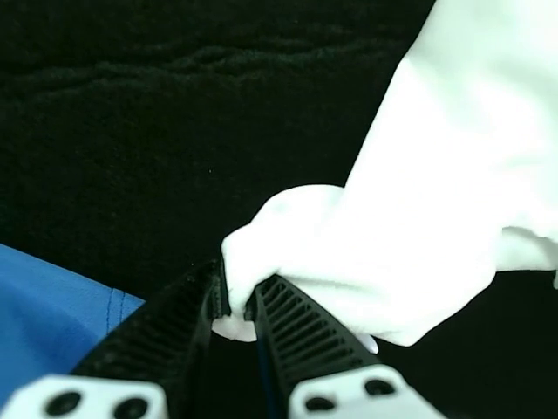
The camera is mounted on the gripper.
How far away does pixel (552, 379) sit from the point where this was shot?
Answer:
Approx. 204 millimeters
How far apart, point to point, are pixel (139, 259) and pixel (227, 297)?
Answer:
Approx. 90 millimeters
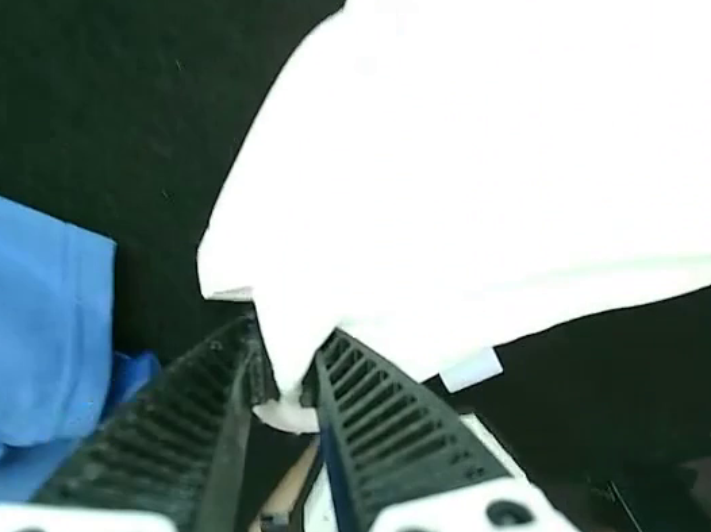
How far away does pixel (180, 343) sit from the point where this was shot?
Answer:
Approx. 259 millimeters
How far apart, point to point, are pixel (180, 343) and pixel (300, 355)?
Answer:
Approx. 144 millimeters
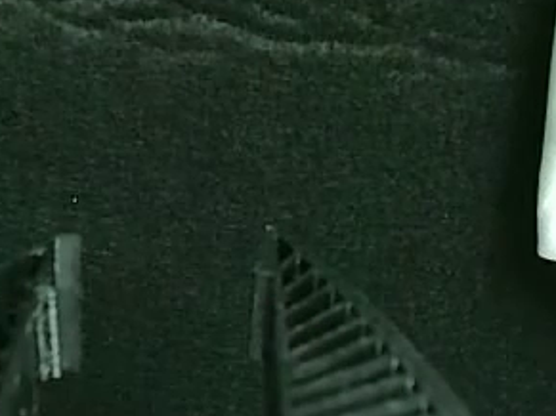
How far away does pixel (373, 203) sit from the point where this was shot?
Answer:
Approx. 216 millimeters
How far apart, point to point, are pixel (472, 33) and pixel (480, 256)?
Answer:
Approx. 55 millimeters
